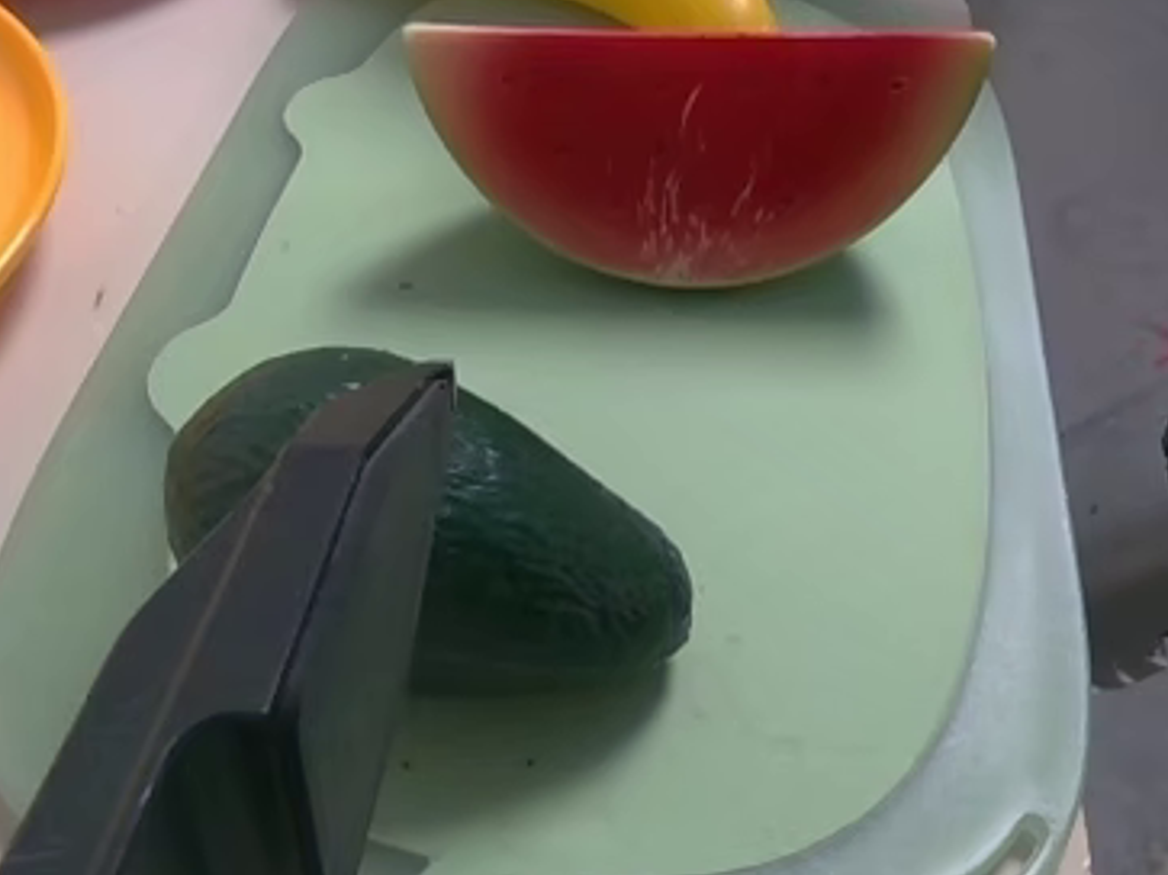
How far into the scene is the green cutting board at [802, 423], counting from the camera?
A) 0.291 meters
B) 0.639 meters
A) 0.291 meters
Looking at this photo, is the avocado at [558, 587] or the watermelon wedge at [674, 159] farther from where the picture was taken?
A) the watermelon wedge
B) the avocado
A) the watermelon wedge
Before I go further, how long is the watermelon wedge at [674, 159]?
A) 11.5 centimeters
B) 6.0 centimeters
A) 11.5 centimeters
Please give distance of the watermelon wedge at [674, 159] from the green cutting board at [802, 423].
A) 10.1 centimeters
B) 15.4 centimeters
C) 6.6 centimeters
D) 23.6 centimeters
C) 6.6 centimeters
